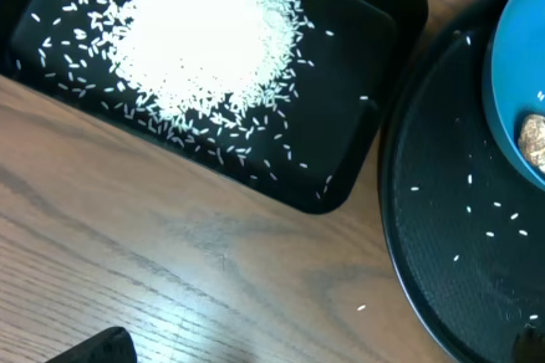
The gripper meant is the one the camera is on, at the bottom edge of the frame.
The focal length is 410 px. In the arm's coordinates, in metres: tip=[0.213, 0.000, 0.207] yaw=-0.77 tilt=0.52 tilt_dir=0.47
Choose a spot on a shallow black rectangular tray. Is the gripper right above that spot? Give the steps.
Shallow black rectangular tray: at (370, 10)
Spot straight below the gripper: (272, 256)
Offset right in the image ≈ 0.074 m
Offset up in the image ≈ 0.196 m
Image right, in the arm's axes = (cos(yaw), sin(yaw)) = (cos(-0.77), sin(-0.77)) = (0.718, -0.696)
Image up, in the arm's axes = (-sin(yaw), cos(yaw)) = (0.696, 0.718)
Move = offset right × image right + offset up × image up = 0.074 × (0.718, -0.696) + 0.196 × (0.696, 0.718) = (0.190, 0.089) m
New position = tip + move = (0.213, 0.000) + (0.190, 0.089) = (0.403, 0.089) m
Length of the move = √(0.190² + 0.089²) = 0.210 m
Lined up (within 0.02 m)? 0.210 ≥ 0.02, so no
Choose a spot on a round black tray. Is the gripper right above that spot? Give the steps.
Round black tray: at (487, 284)
Spot straight below the gripper: (272, 256)
Offset right in the image ≈ 0.176 m
Offset up in the image ≈ -0.024 m
Image right, in the arm's axes = (cos(yaw), sin(yaw)) = (cos(-0.77), sin(-0.77)) = (0.718, -0.696)
Image up, in the arm's axes = (-sin(yaw), cos(yaw)) = (0.696, 0.718)
Move = offset right × image right + offset up × image up = 0.176 × (0.718, -0.696) + (-0.024) × (0.696, 0.718) = (0.110, -0.140) m
New position = tip + move = (0.213, 0.000) + (0.110, -0.140) = (0.323, -0.140) m
Length of the move = √(0.110² + (-0.140)²) = 0.178 m
Lined up (within 0.02 m)? 0.178 ≥ 0.02, so no
